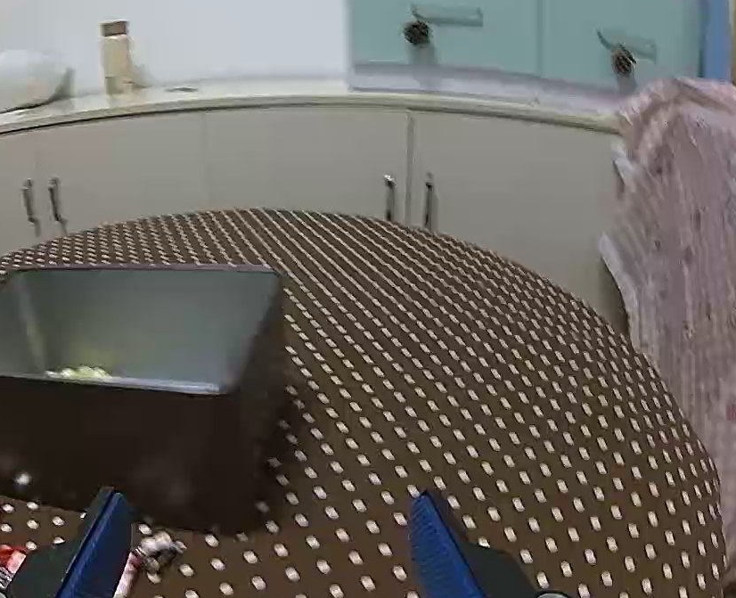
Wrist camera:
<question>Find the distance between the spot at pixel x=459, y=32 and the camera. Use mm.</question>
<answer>961 millimetres.</answer>
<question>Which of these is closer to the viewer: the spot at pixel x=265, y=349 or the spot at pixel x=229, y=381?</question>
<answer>The spot at pixel x=229, y=381.</answer>
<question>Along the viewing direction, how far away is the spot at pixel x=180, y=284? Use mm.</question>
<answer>228 millimetres.</answer>
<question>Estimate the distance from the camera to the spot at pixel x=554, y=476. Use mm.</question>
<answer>223 millimetres.</answer>
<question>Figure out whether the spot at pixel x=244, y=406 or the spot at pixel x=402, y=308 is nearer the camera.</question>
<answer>The spot at pixel x=244, y=406.</answer>
